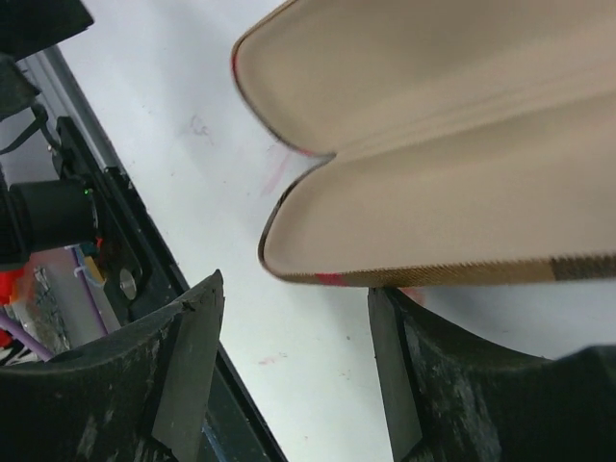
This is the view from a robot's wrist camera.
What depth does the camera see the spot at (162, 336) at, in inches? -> Somewhere near 3 in.
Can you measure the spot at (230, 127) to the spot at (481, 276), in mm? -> 172 mm or so.
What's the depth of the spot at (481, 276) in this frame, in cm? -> About 10 cm from the camera.
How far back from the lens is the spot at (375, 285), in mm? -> About 120 mm.
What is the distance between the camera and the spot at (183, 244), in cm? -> It's 28 cm away.
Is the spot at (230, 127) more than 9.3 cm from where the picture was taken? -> yes
